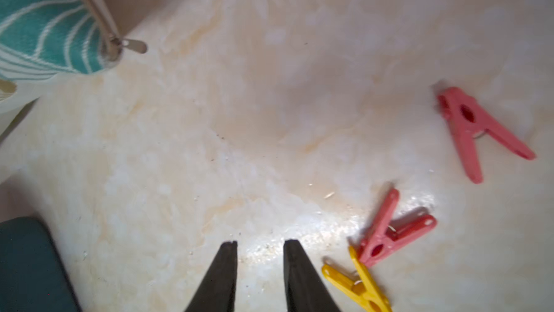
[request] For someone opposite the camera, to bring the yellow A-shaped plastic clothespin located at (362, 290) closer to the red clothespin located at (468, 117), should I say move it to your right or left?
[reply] left
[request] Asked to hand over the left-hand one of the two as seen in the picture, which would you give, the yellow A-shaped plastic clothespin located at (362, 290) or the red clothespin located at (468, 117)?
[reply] the yellow A-shaped plastic clothespin
